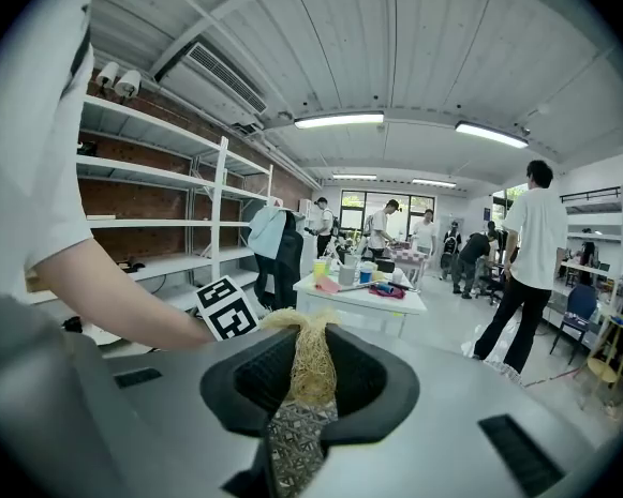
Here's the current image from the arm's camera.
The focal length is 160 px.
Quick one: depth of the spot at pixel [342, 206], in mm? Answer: In this image, the depth of the spot at pixel [342, 206] is roughly 5309 mm.
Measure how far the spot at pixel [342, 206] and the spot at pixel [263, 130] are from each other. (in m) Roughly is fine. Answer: The estimated distance from the spot at pixel [263, 130] to the spot at pixel [342, 206] is 3.55 m.
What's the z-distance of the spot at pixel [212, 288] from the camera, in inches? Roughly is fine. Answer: The distance between the lens and the spot at pixel [212, 288] is 9 in.
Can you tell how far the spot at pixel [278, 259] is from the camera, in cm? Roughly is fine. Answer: Seen from the camera, the spot at pixel [278, 259] lies at a depth of 120 cm.
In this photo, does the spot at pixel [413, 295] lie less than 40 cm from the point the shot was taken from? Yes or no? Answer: No.
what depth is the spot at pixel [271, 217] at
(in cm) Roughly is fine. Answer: Seen from the camera, the spot at pixel [271, 217] lies at a depth of 112 cm.
